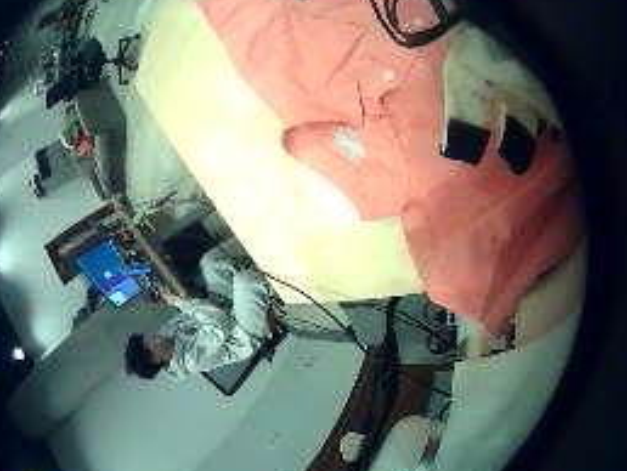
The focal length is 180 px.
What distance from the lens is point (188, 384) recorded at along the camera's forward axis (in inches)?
51.45

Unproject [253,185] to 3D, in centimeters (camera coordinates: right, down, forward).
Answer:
(-10.3, -9.2, 30.9)

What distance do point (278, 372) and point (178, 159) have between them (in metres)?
2.425

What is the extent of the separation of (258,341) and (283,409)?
0.935 meters

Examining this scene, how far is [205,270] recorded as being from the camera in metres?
0.893

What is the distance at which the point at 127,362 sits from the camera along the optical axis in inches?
17.87

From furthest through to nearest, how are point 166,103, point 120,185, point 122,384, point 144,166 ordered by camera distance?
point 120,185 → point 144,166 → point 122,384 → point 166,103

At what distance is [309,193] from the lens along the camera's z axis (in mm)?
277

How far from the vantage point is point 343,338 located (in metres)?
1.663

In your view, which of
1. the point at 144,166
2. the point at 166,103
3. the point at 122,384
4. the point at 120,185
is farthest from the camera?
the point at 120,185

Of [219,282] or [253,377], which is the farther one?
[253,377]

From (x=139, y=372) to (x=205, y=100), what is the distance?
117.1cm

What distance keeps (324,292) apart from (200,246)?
172.7 centimetres

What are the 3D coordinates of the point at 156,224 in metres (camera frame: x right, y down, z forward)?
(-2.239, -0.203, 1.996)

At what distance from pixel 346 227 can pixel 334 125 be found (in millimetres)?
145

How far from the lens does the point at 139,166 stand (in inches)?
67.58

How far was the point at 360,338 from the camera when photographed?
0.690 metres

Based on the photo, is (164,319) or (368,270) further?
(164,319)

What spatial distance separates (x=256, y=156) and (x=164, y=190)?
2.323 meters

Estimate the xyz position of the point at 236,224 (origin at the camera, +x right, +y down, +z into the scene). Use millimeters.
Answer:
(-169, -27, 382)

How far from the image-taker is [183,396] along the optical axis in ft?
3.803

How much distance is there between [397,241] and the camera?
26.2 cm

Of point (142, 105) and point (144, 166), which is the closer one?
point (142, 105)
